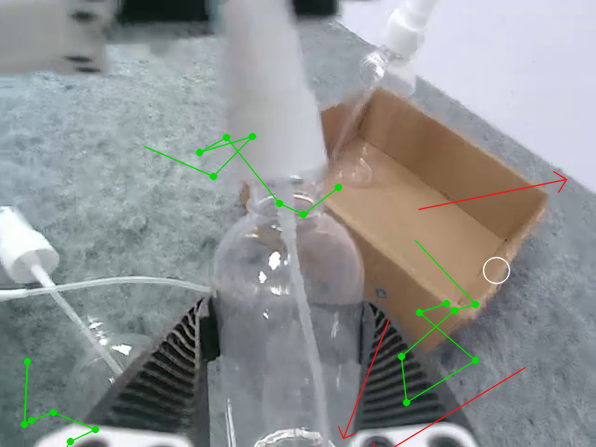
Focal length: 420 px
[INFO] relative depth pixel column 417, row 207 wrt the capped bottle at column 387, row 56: 11 cm
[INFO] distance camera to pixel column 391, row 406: 9 cm
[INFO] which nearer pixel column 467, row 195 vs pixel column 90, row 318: pixel column 90, row 318
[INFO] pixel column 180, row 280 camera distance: 27 cm
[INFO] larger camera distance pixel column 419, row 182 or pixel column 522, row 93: pixel column 522, row 93
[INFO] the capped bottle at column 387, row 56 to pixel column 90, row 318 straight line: 27 cm
